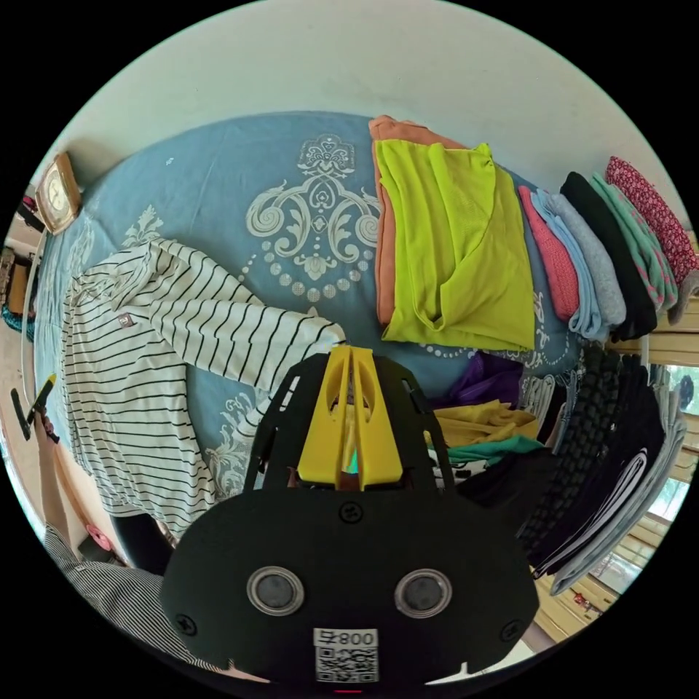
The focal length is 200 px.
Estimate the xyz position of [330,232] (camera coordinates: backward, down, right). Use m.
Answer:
(-0.280, -0.189, -0.033)

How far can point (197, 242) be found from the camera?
250mm

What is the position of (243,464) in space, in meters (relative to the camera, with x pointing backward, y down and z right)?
(-0.285, 0.180, -0.180)

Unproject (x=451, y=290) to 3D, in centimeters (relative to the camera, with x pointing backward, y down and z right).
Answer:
(-22.4, -7.9, 12.1)

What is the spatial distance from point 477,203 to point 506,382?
0.305 meters

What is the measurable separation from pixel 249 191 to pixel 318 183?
0.390 feet

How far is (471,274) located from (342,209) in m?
0.219

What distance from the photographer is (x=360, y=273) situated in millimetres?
291

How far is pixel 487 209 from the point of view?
0.228 metres

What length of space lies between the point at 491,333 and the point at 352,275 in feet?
0.806

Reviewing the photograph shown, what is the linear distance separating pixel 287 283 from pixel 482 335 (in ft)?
1.036

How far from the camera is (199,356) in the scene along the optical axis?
0.806 ft

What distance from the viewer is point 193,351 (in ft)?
0.790

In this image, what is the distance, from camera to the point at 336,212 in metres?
0.278

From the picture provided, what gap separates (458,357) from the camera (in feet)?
1.077

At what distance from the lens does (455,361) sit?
327 mm

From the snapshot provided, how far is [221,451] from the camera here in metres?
0.279

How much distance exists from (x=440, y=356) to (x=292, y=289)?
256mm
